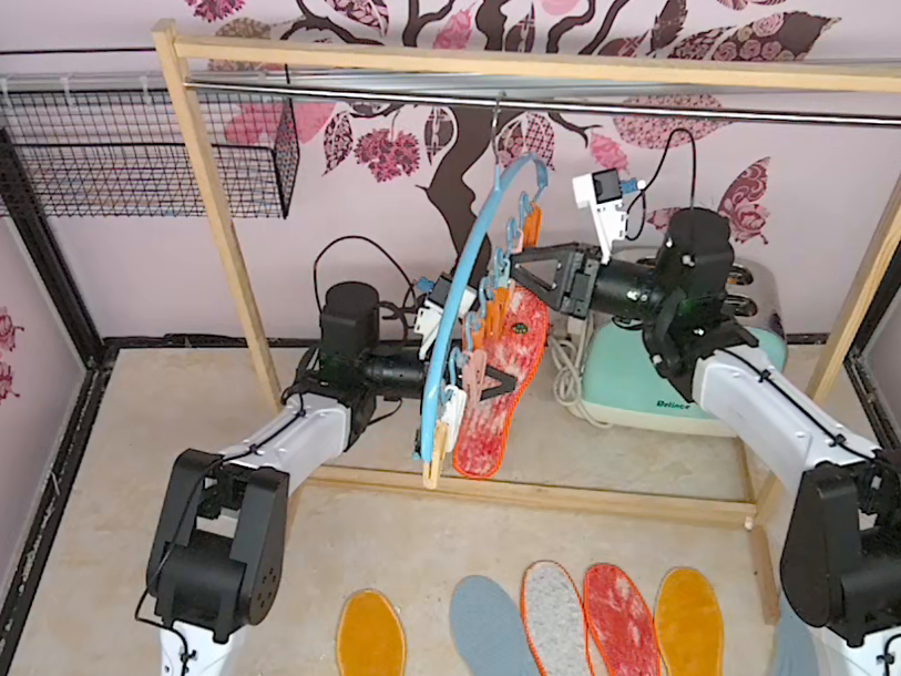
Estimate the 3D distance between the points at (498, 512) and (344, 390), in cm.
31.1
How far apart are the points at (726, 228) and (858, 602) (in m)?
0.351
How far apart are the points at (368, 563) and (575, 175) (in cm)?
52.0
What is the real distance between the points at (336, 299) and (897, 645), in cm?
58.9
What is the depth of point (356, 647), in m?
0.924
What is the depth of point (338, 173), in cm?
106.8
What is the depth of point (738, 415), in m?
0.699
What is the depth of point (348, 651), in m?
0.923
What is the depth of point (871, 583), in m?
0.599
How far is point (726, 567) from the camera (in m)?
0.997
